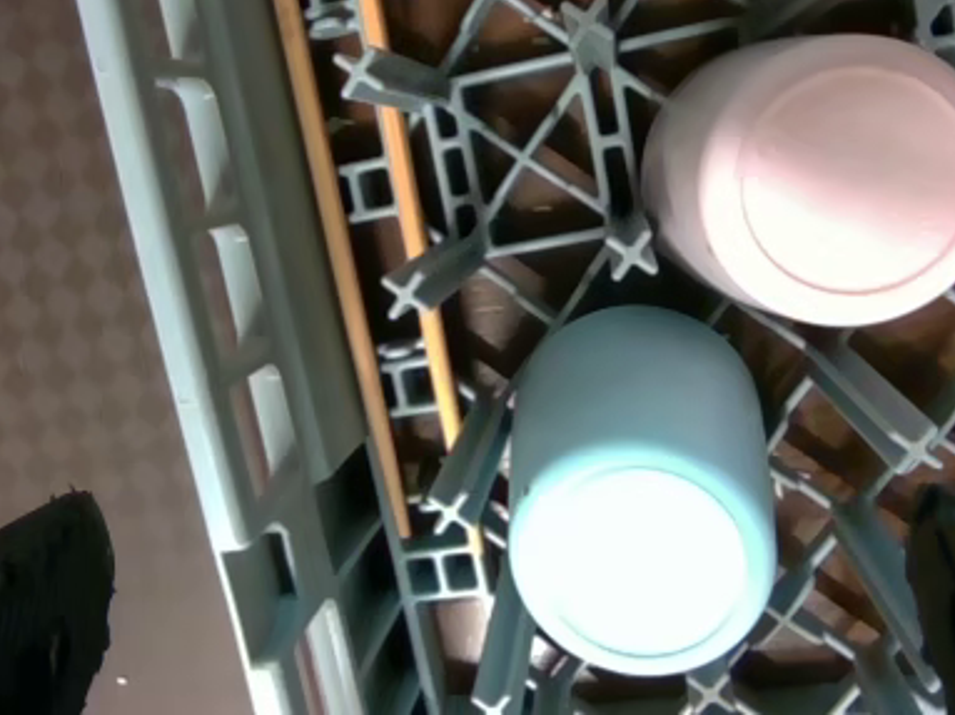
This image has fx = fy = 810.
Robot self-check: advance 18cm in gripper direction; still short of the pink cup located at (824, 168)?

No

How far away is the upturned light blue cup located at (637, 516) from the hand's fingertips?

8.3cm

My hand camera: how far up or down to the pink cup located at (824, 168) from my aim?

2.3cm up

